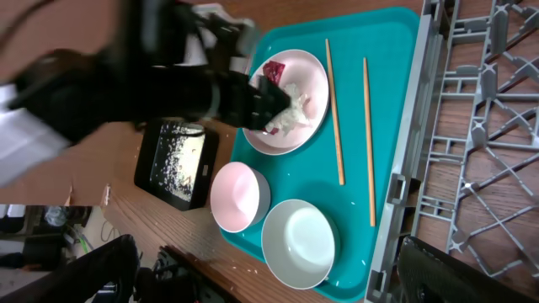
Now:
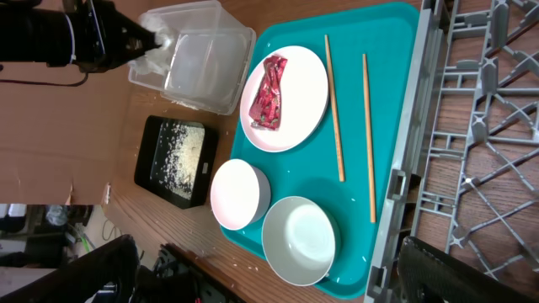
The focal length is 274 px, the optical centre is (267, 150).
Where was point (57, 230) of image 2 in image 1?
[56, 230]
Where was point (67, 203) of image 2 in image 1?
[66, 204]
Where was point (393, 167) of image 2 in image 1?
[393, 171]
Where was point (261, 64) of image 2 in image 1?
[261, 68]
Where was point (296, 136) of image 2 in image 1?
[296, 140]
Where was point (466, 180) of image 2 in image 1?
[466, 185]
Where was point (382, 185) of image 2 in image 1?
[382, 189]
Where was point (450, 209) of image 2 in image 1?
[449, 213]
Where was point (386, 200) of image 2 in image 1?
[386, 204]
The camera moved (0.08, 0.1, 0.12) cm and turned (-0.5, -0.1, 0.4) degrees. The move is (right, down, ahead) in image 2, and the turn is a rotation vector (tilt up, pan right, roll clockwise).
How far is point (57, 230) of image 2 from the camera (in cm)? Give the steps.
Match in image 1: (56, 230)
Lens distortion: small
Corrected for the turn = (56, 230) rotated by (0.5, 0.1, -0.4) degrees = (58, 229)
Disparity in x = 58 - 57 = 1 px, too small to triangulate
Depth by eye ≈ 280.3 cm
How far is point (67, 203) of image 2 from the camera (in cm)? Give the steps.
Match in image 1: (66, 204)
Lens distortion: small
Corrected for the turn = (66, 204) rotated by (0.5, 0.1, -0.4) degrees = (67, 203)
Disparity in x = 67 - 67 = 0 px, too small to triangulate
Depth by eye ≈ 86.0 cm
